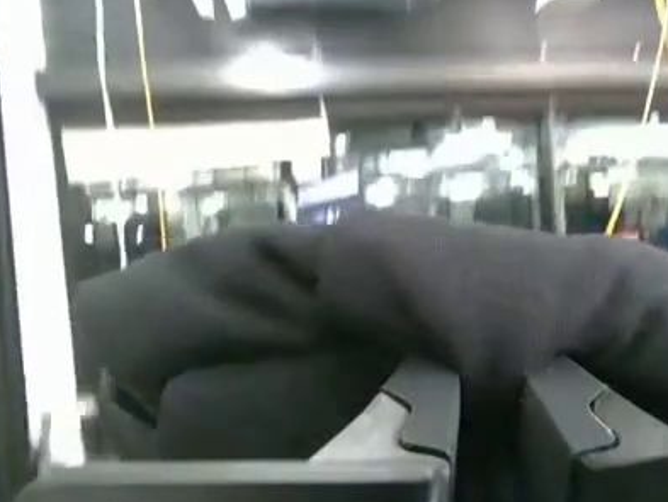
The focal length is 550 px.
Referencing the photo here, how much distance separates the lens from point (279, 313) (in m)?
0.10

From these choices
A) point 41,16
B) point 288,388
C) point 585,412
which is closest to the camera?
point 585,412

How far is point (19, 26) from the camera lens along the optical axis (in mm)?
3463

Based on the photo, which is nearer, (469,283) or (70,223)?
(469,283)

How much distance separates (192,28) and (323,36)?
2.582ft

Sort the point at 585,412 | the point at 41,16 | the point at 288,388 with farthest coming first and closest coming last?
1. the point at 41,16
2. the point at 288,388
3. the point at 585,412

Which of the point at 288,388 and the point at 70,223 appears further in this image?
the point at 70,223

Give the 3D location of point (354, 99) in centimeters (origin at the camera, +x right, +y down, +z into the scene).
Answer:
(14.7, -99.0, 361.6)

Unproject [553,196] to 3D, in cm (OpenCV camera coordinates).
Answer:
(155.8, -38.7, 370.5)

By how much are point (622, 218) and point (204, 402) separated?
4192mm

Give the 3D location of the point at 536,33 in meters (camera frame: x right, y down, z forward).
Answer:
(1.381, -1.492, 3.562)

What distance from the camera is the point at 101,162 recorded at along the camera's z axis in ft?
11.97

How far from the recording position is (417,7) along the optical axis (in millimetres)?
3546

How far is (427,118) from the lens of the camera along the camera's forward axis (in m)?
3.66

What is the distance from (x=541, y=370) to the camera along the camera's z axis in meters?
0.08

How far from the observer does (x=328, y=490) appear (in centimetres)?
3.5

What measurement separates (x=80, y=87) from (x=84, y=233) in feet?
2.87

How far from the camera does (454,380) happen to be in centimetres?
7.6

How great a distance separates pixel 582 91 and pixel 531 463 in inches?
161.08

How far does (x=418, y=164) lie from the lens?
369.8 cm

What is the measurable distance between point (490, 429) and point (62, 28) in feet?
13.06

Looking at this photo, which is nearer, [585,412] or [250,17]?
[585,412]

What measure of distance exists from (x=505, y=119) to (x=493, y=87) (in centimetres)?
23.4
